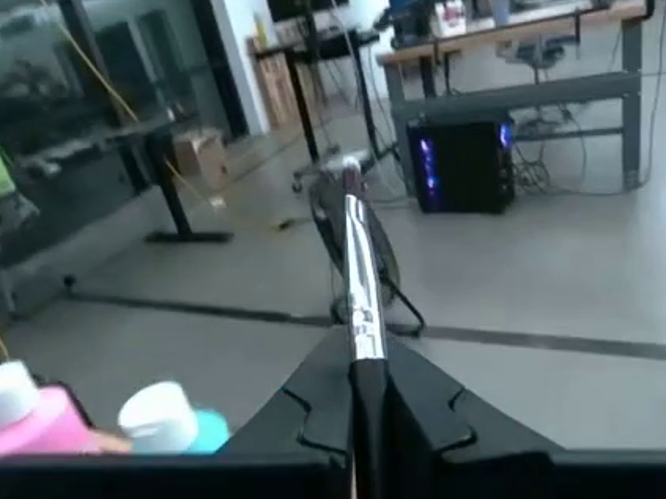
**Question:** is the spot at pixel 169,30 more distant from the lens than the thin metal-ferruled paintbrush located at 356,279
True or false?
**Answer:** True

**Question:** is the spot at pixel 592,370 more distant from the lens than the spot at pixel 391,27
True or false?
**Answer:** False

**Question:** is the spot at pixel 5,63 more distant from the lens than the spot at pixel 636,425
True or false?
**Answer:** True

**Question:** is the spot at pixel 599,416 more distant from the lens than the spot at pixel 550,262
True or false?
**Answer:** False

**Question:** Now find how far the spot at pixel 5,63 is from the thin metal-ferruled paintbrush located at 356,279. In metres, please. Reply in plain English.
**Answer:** About 4.19 m apart.

